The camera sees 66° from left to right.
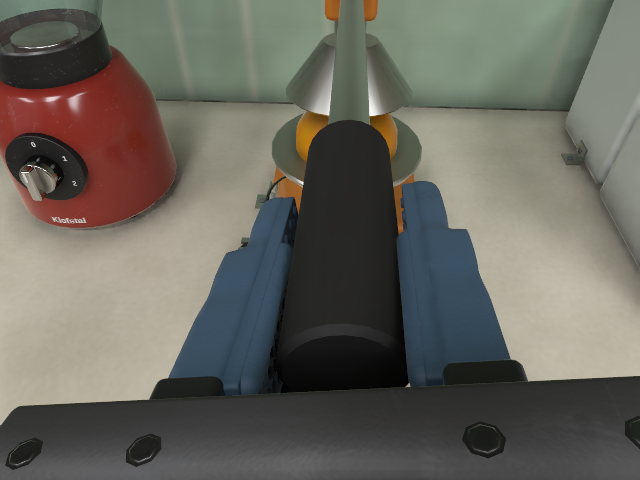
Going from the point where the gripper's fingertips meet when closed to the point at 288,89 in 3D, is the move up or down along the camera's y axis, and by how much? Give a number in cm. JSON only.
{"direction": "up", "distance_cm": 9.0}

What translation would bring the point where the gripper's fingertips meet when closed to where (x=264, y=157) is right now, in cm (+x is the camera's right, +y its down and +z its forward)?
(-8.0, -10.0, 46.0)

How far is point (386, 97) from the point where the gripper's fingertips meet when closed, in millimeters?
153

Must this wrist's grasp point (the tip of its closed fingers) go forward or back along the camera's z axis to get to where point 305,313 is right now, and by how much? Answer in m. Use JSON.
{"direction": "back", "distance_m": 0.057}

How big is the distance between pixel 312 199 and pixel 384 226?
0.071 ft

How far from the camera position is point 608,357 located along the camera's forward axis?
41.1 centimetres

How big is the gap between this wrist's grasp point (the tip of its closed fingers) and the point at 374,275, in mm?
51

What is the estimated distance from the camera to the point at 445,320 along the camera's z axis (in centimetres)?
8.9

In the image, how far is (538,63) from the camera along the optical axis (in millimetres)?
647

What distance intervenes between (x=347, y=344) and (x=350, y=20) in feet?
0.75

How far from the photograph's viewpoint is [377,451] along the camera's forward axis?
0.06m

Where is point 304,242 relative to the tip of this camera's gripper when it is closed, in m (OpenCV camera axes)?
(-0.014, 0.004, -0.037)

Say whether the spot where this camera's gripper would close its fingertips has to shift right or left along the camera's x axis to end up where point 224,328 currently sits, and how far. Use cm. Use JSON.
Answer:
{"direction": "left", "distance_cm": 2.9}

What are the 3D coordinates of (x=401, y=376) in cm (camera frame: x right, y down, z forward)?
(1.6, 2.7, 9.7)

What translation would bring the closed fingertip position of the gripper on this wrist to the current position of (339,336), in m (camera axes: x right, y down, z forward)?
(-0.007, 0.021, -0.062)

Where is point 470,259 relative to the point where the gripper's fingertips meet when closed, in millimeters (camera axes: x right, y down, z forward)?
(22, 8, -48)

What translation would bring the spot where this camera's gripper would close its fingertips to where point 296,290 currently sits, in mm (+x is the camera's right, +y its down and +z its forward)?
(-15, 14, -49)

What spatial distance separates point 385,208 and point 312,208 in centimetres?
1.9

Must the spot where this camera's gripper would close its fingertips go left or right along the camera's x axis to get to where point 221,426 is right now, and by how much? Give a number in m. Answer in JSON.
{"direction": "left", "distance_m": 0.024}

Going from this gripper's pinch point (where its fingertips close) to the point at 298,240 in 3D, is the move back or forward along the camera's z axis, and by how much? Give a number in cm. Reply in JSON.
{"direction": "back", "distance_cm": 3.2}
